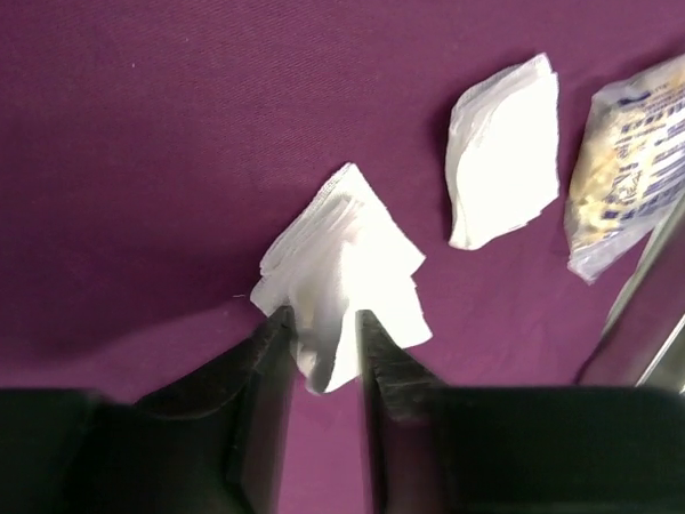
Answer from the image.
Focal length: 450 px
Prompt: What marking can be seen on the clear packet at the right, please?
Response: Dark blue printed lettering

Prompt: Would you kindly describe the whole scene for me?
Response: The view looks down on a purple fabric-like surface, with two dark gripper fingers reaching in from the bottom edge. Between and beyond their tips is a fanned-out stack of thin white squares, and a second white stack lies to the upper right. At the right edge are a clear packet with dark blue printing and part of a shiny, reflective object.

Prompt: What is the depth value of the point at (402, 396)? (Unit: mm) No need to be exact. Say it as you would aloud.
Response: seventy-five millimetres

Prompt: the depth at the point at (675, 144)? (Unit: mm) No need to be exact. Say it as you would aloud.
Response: two hundred fifteen millimetres

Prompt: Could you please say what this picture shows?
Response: A dark two-fingered gripper is at a stack of white cloth-like squares on a purple surface, with another white stack and a clear printed packet nearby.

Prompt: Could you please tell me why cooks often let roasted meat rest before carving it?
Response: Resting helps the meat hold on to its juices when it is cut.

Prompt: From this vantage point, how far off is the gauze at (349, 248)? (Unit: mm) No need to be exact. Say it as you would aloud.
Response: one hundred forty-four millimetres

